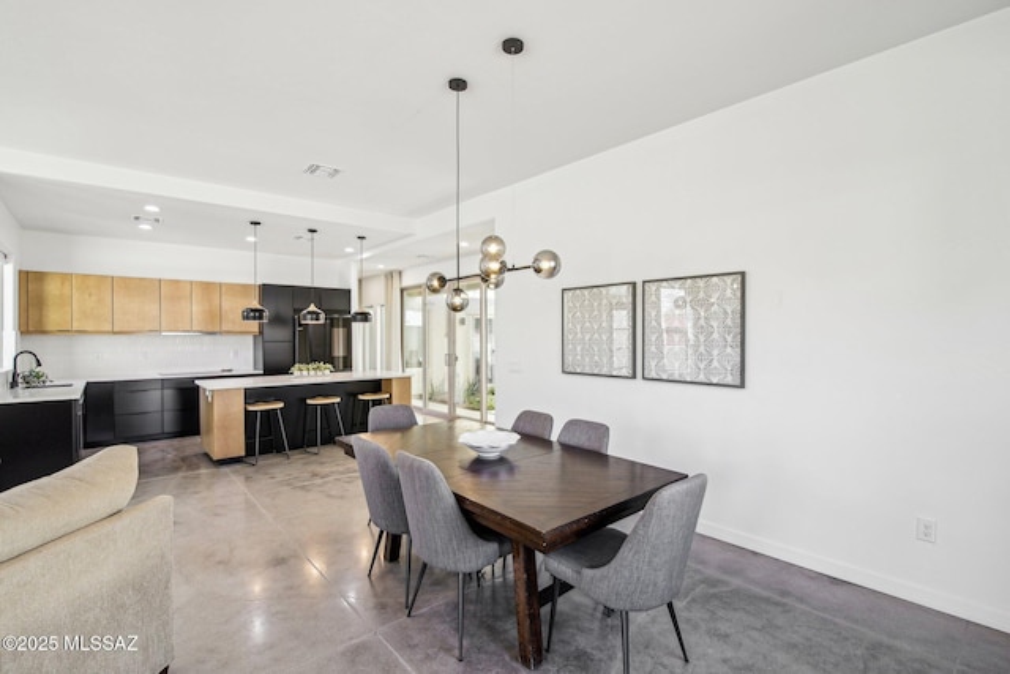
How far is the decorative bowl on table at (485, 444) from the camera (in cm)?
285.2
